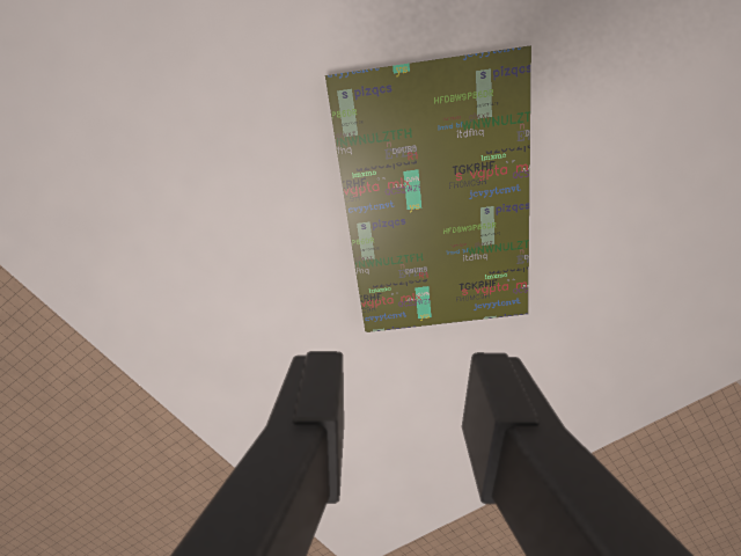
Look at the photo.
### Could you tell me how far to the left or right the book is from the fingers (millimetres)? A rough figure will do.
right by 40 mm

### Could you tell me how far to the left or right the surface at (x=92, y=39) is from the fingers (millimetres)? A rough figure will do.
left by 186 mm

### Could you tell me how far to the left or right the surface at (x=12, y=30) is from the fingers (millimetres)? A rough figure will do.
left by 236 mm

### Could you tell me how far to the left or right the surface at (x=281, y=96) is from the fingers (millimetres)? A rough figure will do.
left by 66 mm

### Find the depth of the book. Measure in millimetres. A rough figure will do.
310 mm

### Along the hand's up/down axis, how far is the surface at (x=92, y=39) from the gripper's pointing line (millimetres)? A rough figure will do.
up by 83 mm

